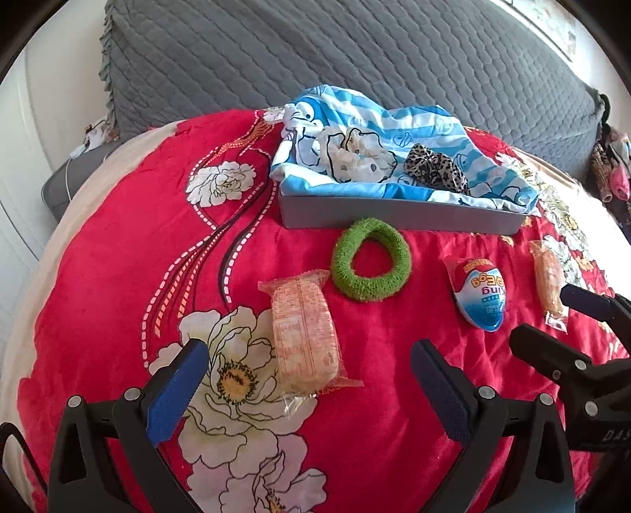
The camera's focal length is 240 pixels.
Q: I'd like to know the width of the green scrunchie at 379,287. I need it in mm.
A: 67mm
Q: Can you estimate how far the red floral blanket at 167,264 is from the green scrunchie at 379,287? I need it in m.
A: 0.184m
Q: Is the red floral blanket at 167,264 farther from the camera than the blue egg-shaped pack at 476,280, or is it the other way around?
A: The red floral blanket
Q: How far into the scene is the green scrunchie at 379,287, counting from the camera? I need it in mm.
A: 180mm
